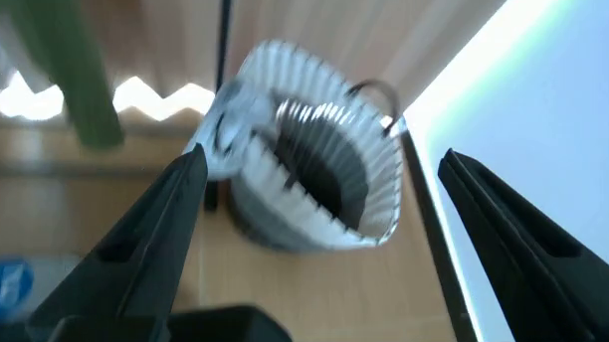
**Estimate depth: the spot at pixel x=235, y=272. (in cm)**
87.0 cm

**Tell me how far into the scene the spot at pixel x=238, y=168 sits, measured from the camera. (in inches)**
25.3 in

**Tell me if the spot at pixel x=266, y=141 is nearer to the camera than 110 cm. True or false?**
True

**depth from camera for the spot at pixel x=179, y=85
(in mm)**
1094 mm

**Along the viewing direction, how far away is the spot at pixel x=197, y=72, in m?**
1.072 m

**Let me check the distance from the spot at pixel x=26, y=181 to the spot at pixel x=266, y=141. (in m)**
0.719 m

